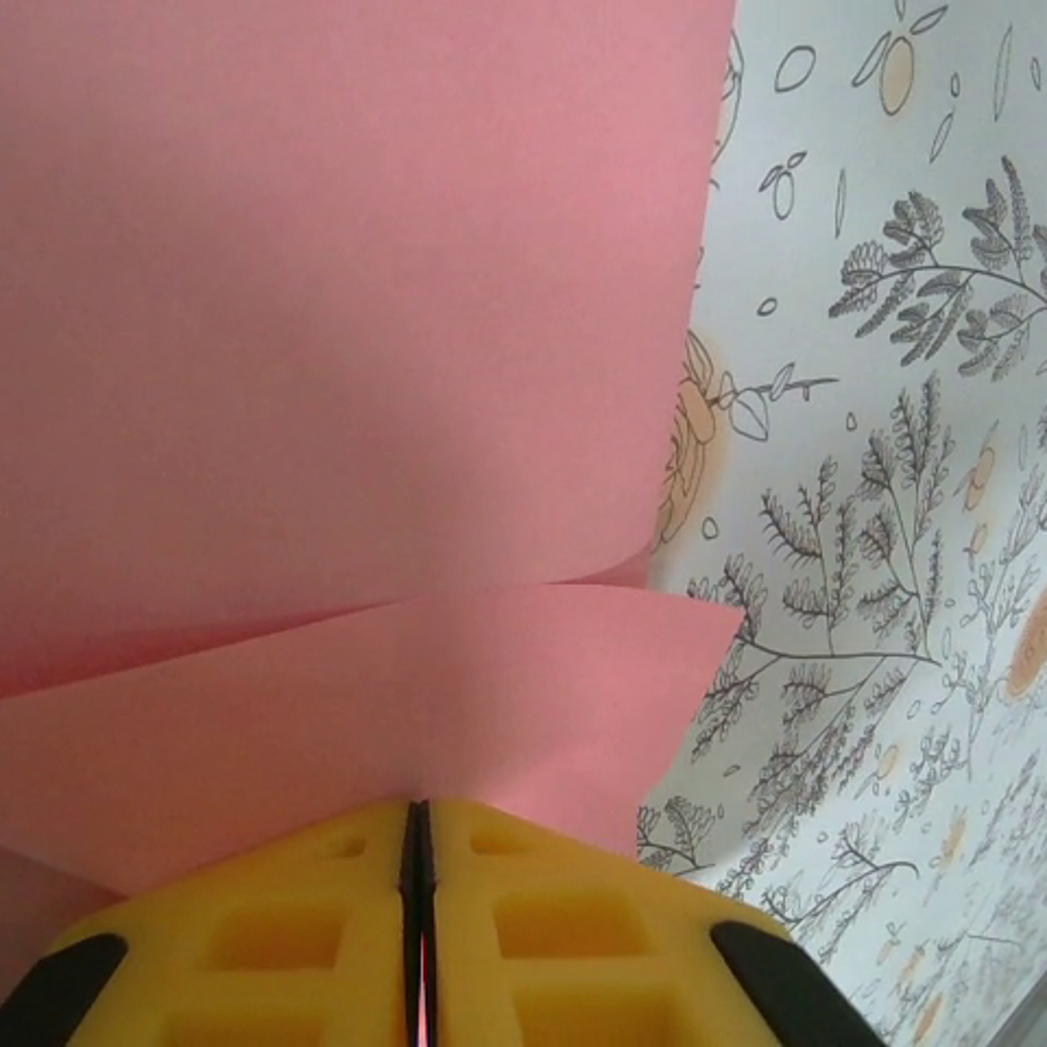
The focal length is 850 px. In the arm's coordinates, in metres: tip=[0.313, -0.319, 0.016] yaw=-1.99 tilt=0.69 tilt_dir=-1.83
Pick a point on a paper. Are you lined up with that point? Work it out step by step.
Paper: pixel (197, 328)
Where the gripper would land, going straight down: (399, 821)
Gap right in the picture ≈ -0.019 m
Gap up in the picture ≈ 0.056 m
Picture right, in the arm's axes = (cos(yaw), sin(yaw)) = (cos(-1.99), sin(-1.99)) = (-0.407, -0.913)
Picture up, in the arm's axes = (-sin(yaw), cos(yaw)) = (0.913, -0.407)
Move = gap right × picture right + gap up × picture up = -0.019 × (-0.407, -0.913) + 0.056 × (0.913, -0.407) = (0.059, -0.005) m
Goal = tip + move = (0.313, -0.319) + (0.059, -0.005) = (0.372, -0.324) m
Length of the move = √(0.059² + (-0.005)²) = 0.059 m
Lined up (within 0.02 m)? 0.059 ≥ 0.02, so no
